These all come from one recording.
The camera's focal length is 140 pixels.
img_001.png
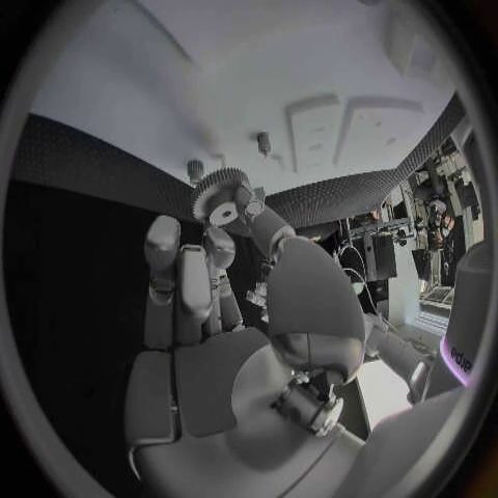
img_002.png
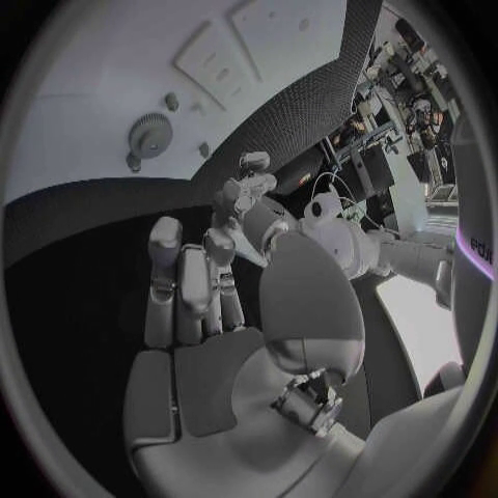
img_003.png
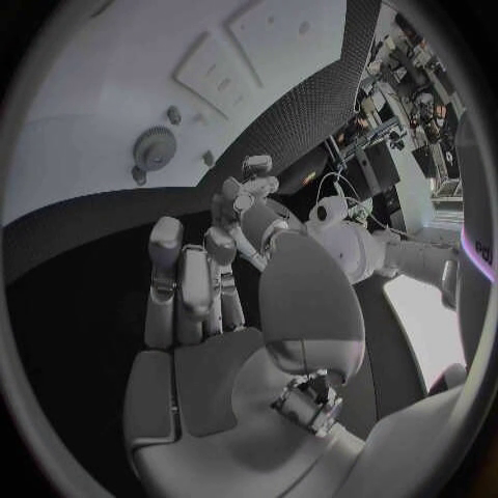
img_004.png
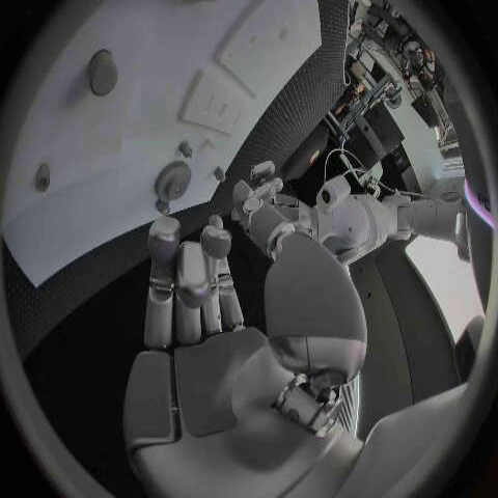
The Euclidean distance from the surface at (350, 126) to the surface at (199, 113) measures fifty-six inches.
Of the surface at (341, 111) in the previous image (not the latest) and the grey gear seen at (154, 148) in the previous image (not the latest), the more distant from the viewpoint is the surface at (341, 111) in the previous image (not the latest).
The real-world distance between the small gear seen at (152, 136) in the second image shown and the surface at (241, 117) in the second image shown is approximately six inches.
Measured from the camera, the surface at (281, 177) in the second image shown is fifty-two inches away.
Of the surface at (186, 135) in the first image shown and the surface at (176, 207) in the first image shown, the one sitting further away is the surface at (176, 207) in the first image shown.
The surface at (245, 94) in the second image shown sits seven inches from the camera.
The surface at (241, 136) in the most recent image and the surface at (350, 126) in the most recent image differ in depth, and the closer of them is the surface at (241, 136) in the most recent image.
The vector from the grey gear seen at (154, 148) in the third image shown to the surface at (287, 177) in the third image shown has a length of fifty-four inches.
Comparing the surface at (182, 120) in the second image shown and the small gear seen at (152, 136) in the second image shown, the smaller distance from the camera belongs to the small gear seen at (152, 136) in the second image shown.
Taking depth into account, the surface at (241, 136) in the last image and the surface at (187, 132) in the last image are five inches apart.
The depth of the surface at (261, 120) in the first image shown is five inches.
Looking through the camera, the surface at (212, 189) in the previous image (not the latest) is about sixteen inches away.
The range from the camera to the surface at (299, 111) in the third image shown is ten inches.
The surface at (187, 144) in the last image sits six inches from the camera.
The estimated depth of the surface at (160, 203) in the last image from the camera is eight inches.
